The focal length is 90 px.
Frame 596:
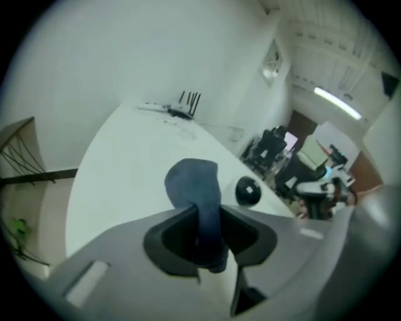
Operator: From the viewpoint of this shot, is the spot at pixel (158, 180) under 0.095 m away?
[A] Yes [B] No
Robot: B
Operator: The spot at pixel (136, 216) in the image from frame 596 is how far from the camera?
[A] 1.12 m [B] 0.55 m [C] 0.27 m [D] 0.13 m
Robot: D
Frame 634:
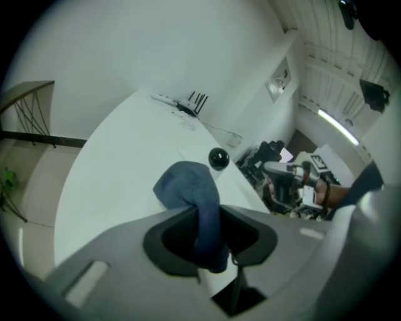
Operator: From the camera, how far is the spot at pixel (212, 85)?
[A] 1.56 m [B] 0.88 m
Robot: B
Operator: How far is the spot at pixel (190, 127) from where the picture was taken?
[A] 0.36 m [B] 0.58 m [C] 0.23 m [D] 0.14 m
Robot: B
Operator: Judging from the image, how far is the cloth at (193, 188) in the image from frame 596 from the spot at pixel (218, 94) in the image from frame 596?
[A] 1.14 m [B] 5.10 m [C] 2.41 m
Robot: A
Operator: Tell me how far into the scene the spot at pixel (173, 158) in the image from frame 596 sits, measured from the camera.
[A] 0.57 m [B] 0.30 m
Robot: B
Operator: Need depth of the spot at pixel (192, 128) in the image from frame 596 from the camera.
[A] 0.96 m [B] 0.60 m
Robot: B
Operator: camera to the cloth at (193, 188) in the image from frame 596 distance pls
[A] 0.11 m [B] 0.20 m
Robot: A
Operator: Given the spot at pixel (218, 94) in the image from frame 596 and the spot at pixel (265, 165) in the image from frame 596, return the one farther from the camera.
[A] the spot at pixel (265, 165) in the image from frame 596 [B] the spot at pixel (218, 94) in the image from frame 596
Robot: A
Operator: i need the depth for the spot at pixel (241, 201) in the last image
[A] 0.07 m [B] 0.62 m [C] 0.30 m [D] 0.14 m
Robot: C
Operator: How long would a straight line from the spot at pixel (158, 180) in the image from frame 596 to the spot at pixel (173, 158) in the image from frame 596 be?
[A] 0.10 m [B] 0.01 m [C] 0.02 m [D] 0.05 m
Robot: A
